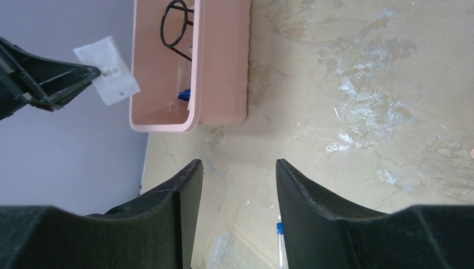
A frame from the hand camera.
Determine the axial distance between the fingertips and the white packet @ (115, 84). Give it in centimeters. 22.3 cm from the fingertips.
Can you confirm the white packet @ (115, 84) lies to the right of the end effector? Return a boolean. false
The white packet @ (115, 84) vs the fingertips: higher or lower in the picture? The white packet @ (115, 84) is higher in the picture.
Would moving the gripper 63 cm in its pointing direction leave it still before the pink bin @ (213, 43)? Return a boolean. false
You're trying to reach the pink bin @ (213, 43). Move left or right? The answer is left.
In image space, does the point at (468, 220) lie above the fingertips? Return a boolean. False.
